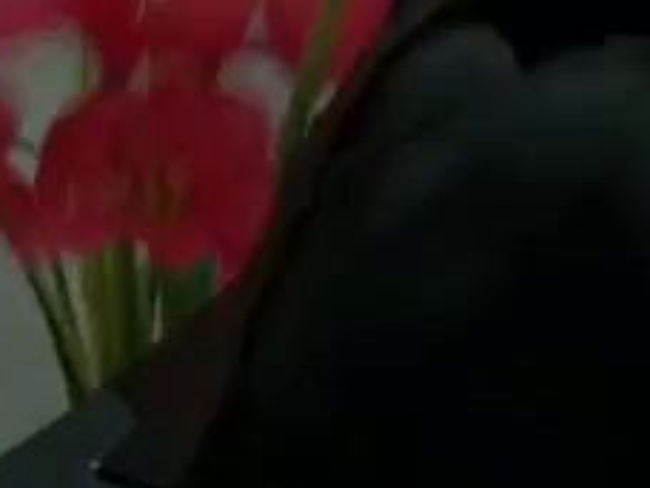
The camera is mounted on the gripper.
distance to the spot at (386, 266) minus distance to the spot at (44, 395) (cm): -165.7
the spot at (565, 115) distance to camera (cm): 6.7
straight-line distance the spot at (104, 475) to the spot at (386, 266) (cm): 2.5
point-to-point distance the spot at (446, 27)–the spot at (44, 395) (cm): 175.7
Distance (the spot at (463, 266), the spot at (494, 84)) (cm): 1.5
